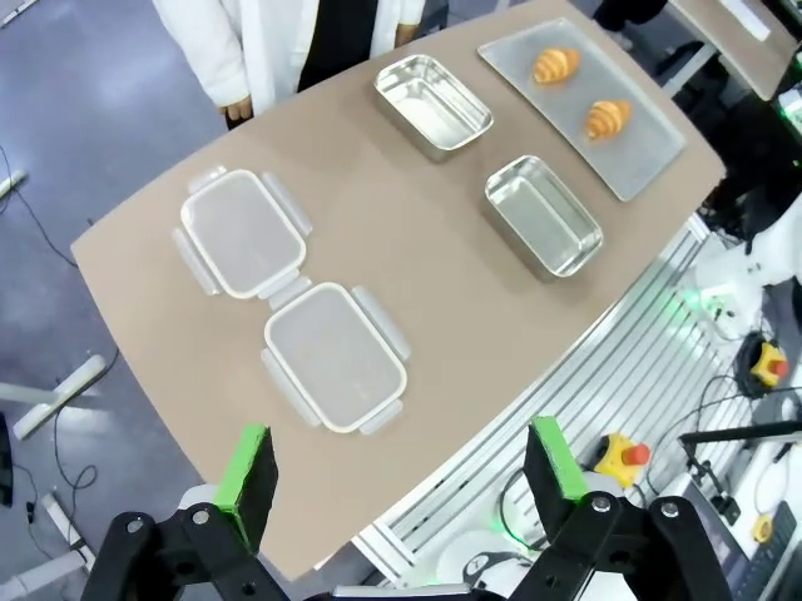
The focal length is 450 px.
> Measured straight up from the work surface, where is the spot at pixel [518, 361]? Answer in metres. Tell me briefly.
The spot at pixel [518, 361] is 0.000 m above the work surface.
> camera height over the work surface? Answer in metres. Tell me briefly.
The camera is 0.605 m above the work surface.
